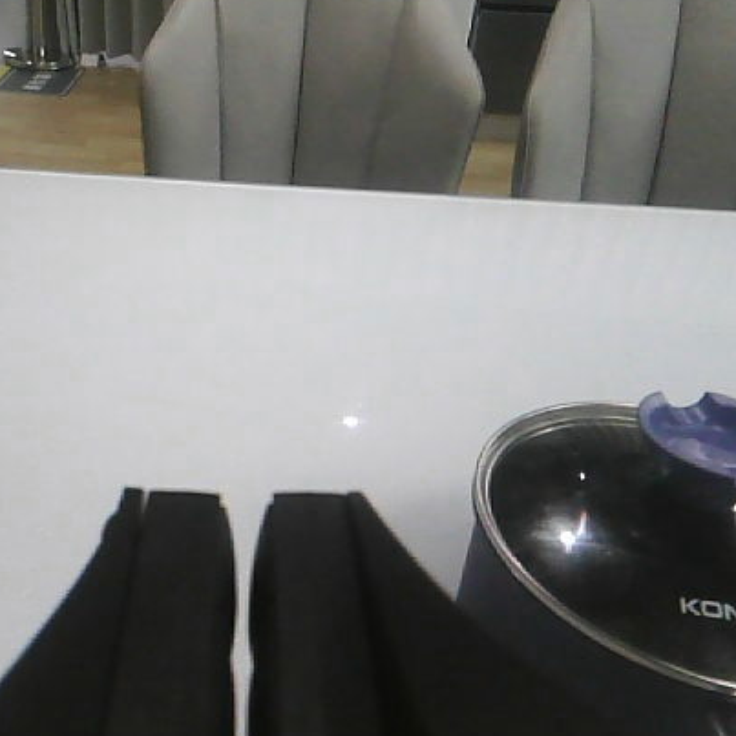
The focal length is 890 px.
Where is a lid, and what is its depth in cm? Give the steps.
Pixel: (665, 526)
Endpoints: (651, 397), (651, 667)
Size in the image = 667 − 397 = 270 px
Real size ≈ 10.5 cm
Distance from the camera = focal length × real size / size in the image = 890 × 10.5 / 270 = 34.6 cm
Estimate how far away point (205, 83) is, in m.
1.275
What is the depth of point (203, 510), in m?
0.109
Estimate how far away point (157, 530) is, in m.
0.103
